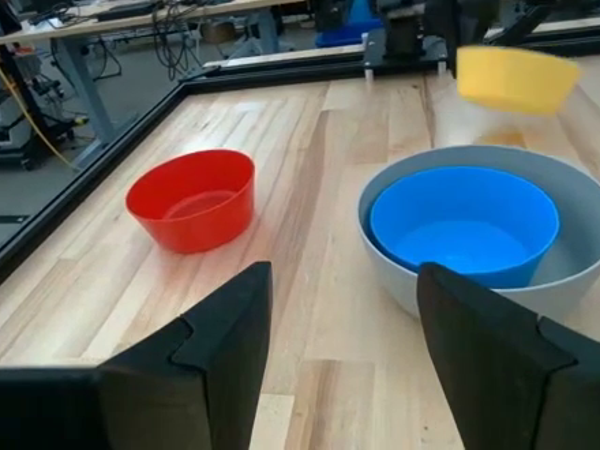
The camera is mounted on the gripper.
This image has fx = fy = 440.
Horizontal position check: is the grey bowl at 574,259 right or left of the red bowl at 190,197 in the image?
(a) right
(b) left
a
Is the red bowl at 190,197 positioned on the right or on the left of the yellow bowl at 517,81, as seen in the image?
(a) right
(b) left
b
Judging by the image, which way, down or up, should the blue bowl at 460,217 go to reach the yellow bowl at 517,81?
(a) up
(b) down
a
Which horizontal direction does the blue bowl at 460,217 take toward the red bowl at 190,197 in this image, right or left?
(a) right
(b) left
b
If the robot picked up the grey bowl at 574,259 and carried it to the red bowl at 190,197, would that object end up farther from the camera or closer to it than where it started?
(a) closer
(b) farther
b
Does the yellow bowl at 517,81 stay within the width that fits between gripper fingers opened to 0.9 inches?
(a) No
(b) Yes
a
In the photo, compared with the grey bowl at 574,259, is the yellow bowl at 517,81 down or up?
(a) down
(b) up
b
